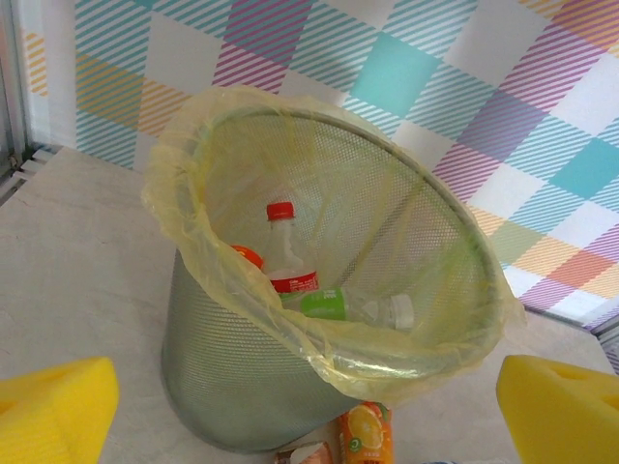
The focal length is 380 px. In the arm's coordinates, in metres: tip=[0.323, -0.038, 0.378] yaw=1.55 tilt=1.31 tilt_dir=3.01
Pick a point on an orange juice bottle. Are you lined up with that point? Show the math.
Orange juice bottle: at (366, 440)
Where the gripper would land if lowered straight down: below the image
Error right in the image: about 0.201 m
Error up in the image: about 0.107 m
Image right, in the arm's axes = (cos(yaw), sin(yaw)) = (cos(1.55), sin(1.55)) = (0.021, 1.000)
Image up, in the arm's axes = (-sin(yaw), cos(yaw)) = (-1.000, 0.021)
Move = error right * image right + error up * image up = 0.201 * (0.021, 1.000) + 0.107 * (-1.000, 0.021) = (-0.103, 0.203) m
Target = tip + move = (0.323, -0.038) + (-0.103, 0.203) = (0.220, 0.165) m
Length of the move = sqrt((-0.103)^2 + 0.203^2) = 0.228 m
Lined up (within 0.02 m)? 0.228 >= 0.02, so no
